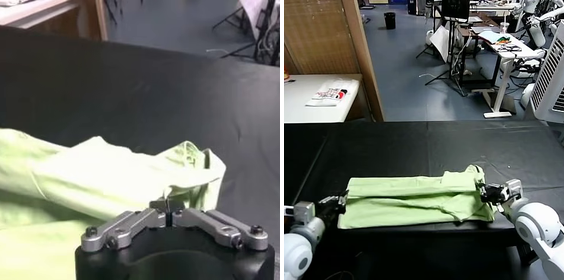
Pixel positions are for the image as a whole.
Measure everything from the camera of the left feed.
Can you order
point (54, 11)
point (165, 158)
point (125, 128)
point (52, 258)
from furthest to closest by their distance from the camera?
point (54, 11) > point (125, 128) > point (165, 158) > point (52, 258)

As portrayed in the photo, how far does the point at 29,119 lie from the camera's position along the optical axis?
1.303 ft

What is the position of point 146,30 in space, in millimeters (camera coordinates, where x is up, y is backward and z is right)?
(1355, -3130, 84)

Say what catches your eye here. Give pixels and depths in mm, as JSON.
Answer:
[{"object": "shirt", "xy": [61, 182], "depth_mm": 237}]

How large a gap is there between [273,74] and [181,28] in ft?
9.72

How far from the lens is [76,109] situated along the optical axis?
1.355 ft

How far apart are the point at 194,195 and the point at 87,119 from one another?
20.6 cm

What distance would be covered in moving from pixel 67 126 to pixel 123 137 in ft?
0.29

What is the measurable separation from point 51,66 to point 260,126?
419 millimetres

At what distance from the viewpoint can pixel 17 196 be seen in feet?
0.90

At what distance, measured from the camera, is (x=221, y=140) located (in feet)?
1.12

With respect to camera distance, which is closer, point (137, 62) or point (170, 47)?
point (137, 62)

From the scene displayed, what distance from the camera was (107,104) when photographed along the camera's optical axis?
42.0 cm

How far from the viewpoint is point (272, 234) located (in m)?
0.24

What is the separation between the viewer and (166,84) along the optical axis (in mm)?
464

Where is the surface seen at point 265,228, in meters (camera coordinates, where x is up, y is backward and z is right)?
(-0.089, -0.244, 0.127)

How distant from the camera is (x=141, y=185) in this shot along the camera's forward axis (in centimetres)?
25.5

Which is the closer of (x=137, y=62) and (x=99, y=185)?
(x=99, y=185)
